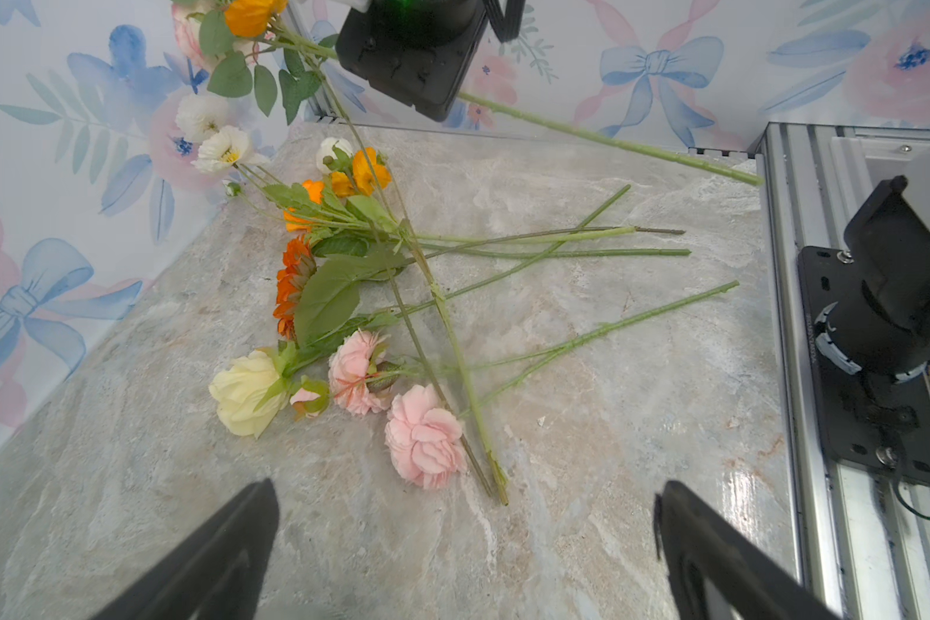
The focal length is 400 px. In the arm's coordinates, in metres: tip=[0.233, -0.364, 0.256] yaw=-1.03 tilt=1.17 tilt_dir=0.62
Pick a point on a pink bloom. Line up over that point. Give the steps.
Pink bloom: pixel (425, 442)
Where the gripper would land: (522, 588)
Error right in the image: about -0.061 m
Error up in the image: about 0.082 m
Image right, in the arm's axes = (cos(yaw), sin(yaw)) = (cos(-1.03), sin(-1.03)) = (0.515, -0.857)
Image up, in the arm's axes = (-sin(yaw), cos(yaw)) = (0.857, 0.515)
Move = error right * image right + error up * image up = -0.061 * (0.515, -0.857) + 0.082 * (0.857, 0.515) = (0.039, 0.095) m
Target = tip + move = (0.233, -0.364) + (0.039, 0.095) = (0.272, -0.269) m
Length of the move = sqrt(0.039^2 + 0.095^2) = 0.103 m
Lined up to begin with (within 0.02 m)? 0.103 >= 0.02, so no
